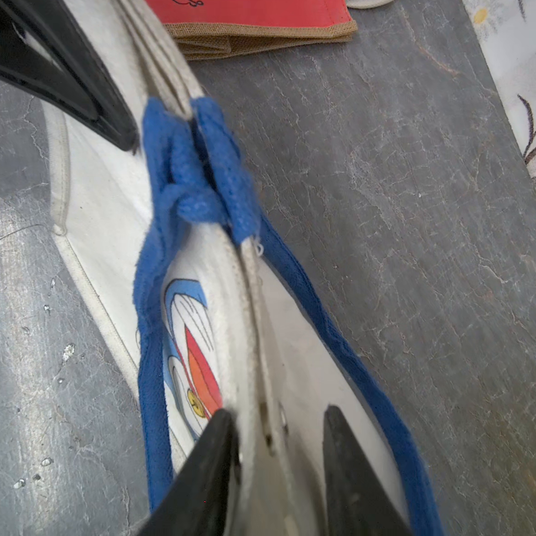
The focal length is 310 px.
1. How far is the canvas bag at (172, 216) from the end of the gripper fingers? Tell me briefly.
roughly 0.068 m
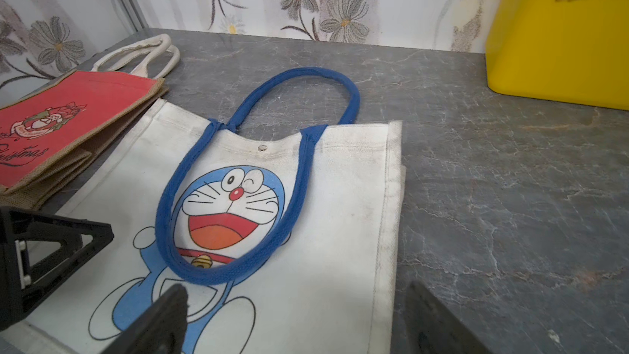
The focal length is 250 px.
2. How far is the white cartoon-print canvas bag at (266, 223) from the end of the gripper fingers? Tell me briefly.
roughly 0.156 m
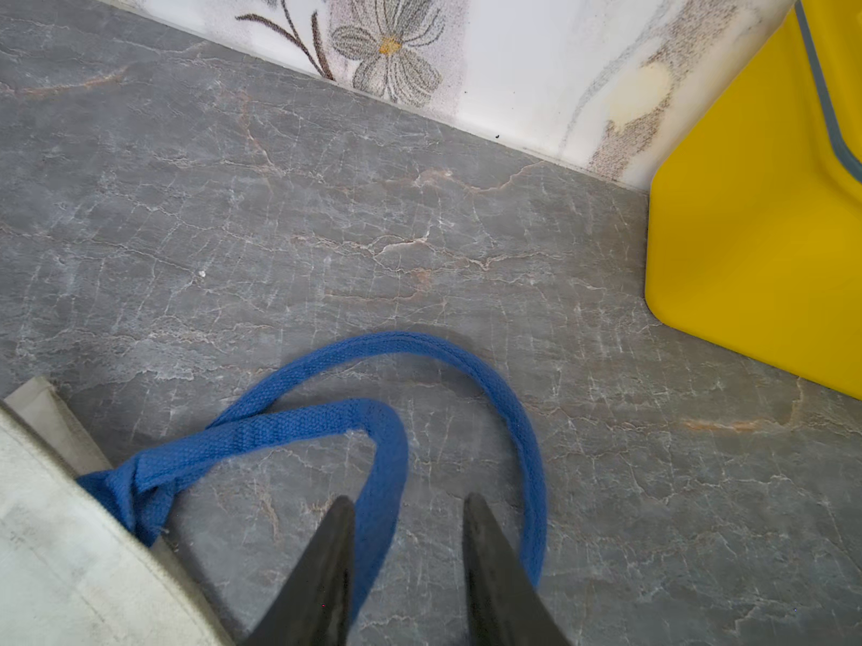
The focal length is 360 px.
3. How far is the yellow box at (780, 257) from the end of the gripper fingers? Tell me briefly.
roughly 0.222 m
